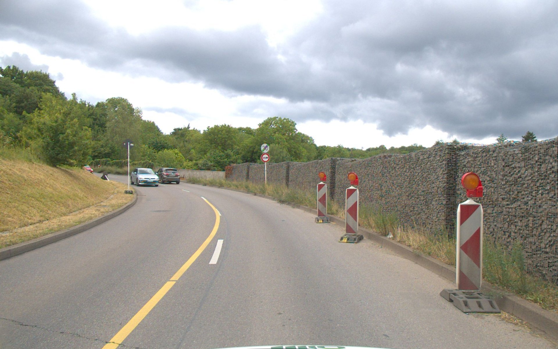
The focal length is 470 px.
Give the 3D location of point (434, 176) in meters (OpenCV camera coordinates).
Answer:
(3.35, 0.10, 10.39)

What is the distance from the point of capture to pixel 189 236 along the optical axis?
11.6m

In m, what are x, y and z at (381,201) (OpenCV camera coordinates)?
(2.65, 0.77, 12.69)

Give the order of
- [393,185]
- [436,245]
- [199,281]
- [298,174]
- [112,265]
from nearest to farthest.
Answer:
[199,281], [112,265], [436,245], [393,185], [298,174]

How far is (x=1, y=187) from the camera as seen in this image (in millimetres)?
14093

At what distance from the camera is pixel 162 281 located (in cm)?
681

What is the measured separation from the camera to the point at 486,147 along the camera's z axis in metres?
8.78

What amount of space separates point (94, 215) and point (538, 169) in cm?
1276

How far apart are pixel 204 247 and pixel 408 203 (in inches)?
204

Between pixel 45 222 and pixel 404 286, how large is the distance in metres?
10.1

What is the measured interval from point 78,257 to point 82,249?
0.80 meters

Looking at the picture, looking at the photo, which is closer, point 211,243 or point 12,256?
point 12,256

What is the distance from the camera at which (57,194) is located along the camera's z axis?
678 inches

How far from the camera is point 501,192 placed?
780cm

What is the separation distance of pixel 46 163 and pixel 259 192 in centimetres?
1240

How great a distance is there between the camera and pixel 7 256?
27.3 ft

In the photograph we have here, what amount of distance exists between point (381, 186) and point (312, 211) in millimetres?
4775

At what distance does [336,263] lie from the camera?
818 cm

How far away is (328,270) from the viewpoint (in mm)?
7569

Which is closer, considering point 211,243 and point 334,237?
point 211,243

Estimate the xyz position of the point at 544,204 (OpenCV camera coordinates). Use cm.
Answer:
(366, 44, 658)

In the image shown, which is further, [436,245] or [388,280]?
[436,245]

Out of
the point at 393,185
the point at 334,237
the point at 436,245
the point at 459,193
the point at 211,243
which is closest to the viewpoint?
the point at 436,245
